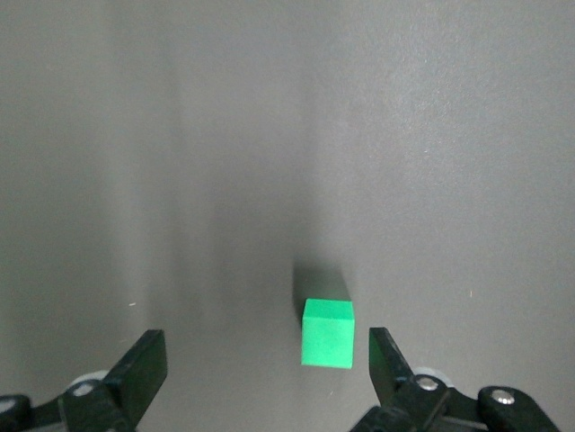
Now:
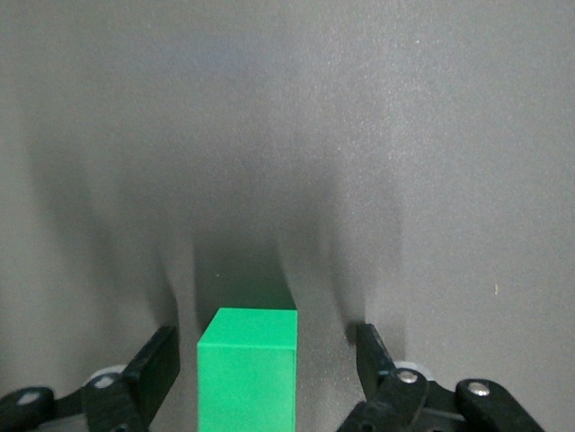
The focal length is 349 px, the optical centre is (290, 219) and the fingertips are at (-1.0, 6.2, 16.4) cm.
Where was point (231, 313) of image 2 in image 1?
[315, 302]
